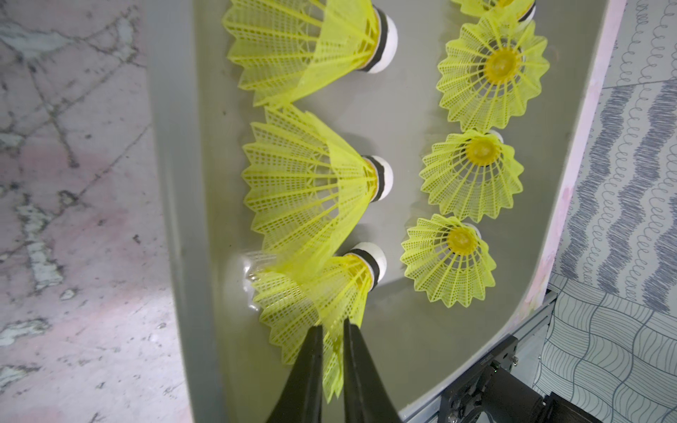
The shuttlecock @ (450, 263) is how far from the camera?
Its depth is about 20.1 centimeters.
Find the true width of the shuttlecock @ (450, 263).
6.1 centimeters, roughly.
